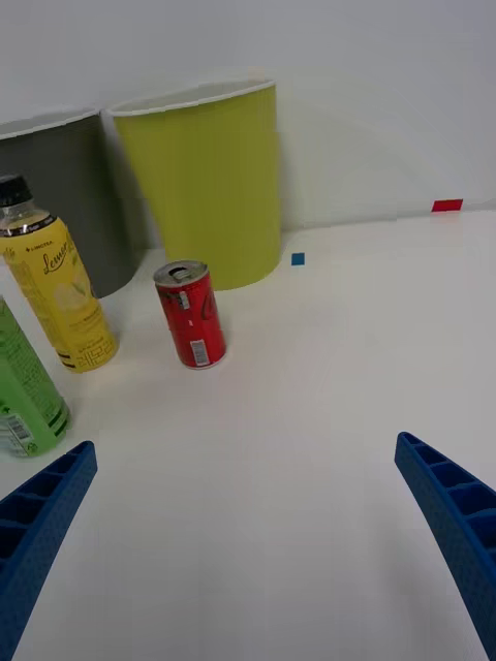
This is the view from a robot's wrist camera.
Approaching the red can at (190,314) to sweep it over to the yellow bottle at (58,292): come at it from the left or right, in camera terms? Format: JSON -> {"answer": "right"}
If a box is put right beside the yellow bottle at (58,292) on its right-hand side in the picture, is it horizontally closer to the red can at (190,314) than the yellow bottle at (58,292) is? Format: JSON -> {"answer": "yes"}
